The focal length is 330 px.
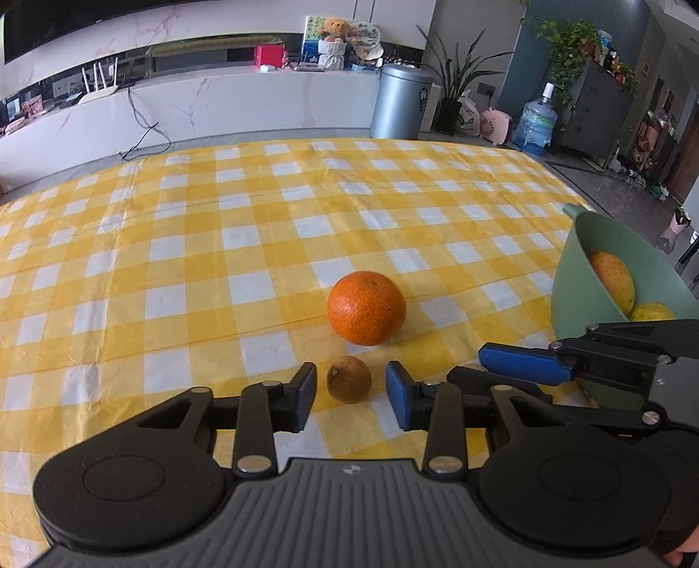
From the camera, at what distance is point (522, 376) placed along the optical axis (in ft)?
0.526

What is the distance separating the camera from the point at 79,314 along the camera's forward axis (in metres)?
0.177

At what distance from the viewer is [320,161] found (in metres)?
0.366

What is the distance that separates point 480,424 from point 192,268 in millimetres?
216

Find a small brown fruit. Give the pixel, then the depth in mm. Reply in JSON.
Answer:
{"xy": [348, 378], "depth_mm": 167}

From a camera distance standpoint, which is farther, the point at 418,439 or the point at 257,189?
the point at 257,189

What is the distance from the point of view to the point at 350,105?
1.487 m

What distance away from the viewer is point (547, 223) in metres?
0.366

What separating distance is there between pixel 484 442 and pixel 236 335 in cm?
16.4

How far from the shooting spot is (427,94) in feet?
4.356

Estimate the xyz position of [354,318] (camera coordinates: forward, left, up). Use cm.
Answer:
(18.0, -0.2, -1.5)

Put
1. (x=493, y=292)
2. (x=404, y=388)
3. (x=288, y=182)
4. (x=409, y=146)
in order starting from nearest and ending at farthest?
1. (x=404, y=388)
2. (x=493, y=292)
3. (x=288, y=182)
4. (x=409, y=146)

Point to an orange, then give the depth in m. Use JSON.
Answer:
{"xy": [366, 307], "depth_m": 0.180}

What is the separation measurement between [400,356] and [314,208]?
16.5 centimetres

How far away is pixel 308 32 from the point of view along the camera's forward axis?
4.242ft

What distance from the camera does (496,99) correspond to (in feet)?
6.593

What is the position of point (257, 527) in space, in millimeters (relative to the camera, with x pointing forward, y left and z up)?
(42, 15, -39)

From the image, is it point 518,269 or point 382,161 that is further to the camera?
point 382,161

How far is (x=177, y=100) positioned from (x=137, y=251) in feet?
4.496
